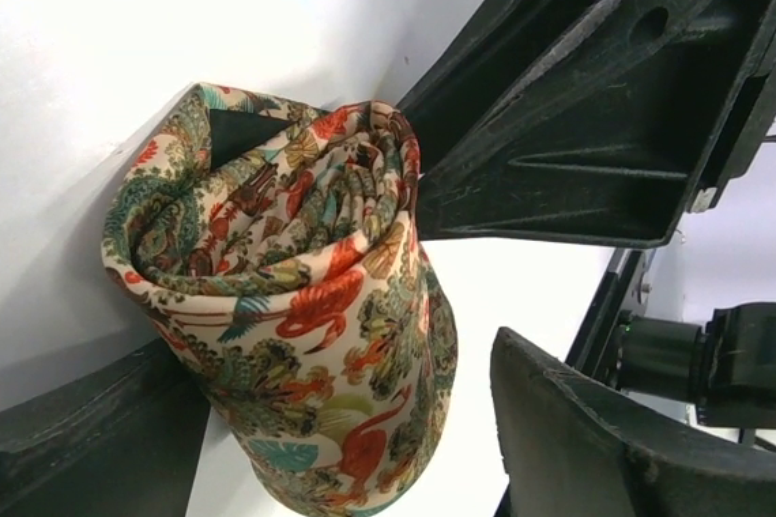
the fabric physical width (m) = 0.055
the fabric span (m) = 0.105
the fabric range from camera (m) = 0.103
